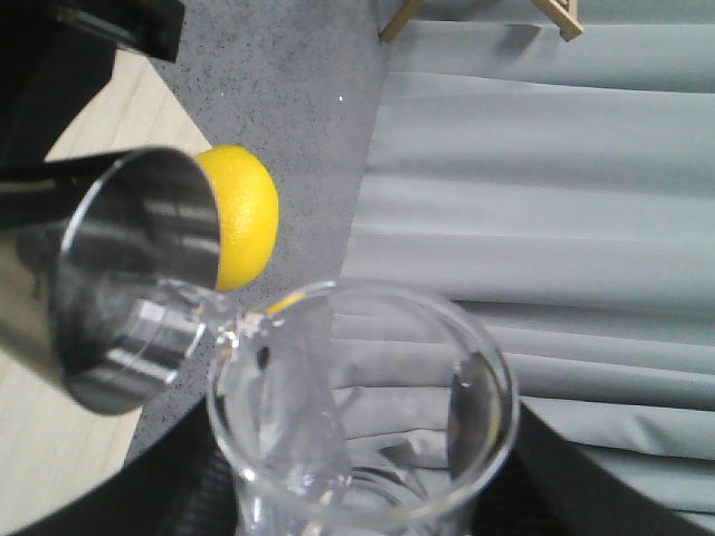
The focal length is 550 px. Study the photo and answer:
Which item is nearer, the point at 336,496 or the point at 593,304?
the point at 336,496

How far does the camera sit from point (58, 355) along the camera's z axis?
0.099 meters

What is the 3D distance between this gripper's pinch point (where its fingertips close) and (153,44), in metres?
0.115

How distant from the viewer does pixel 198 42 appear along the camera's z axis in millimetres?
369

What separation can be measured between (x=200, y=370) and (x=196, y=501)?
1.125ft

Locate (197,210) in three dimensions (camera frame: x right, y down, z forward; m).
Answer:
(-0.037, -0.010, 0.122)

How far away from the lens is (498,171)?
0.744 meters

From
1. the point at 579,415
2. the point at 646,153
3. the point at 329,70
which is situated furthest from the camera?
the point at 646,153

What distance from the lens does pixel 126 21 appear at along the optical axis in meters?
0.142

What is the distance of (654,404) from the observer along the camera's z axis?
54.8 centimetres

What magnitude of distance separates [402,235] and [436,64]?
0.297 m

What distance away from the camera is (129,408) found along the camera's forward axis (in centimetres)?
11.1

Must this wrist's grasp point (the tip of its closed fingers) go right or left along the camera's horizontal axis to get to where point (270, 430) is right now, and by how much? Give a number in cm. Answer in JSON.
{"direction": "left", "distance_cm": 1.9}

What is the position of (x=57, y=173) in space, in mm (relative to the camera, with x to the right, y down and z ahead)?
(-56, -15, 102)

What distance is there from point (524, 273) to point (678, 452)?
23.3 cm

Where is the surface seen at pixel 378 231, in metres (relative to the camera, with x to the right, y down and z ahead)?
(0.022, -0.032, 0.724)

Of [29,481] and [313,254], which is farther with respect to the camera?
[313,254]

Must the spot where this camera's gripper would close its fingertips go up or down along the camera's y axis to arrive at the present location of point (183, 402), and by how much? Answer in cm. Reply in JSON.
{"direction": "down", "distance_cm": 7.0}

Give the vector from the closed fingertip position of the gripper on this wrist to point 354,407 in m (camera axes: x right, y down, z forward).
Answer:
(-0.002, 0.001, 0.001)

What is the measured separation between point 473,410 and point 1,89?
0.106 metres

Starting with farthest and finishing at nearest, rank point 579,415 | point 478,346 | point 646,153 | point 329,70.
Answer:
1. point 646,153
2. point 329,70
3. point 579,415
4. point 478,346

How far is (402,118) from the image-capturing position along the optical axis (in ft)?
2.621

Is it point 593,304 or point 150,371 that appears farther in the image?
point 593,304

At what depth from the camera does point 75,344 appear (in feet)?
0.333

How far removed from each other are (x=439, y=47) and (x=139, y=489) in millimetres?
865

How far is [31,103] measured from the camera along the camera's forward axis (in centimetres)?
11.1

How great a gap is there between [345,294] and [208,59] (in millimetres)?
328
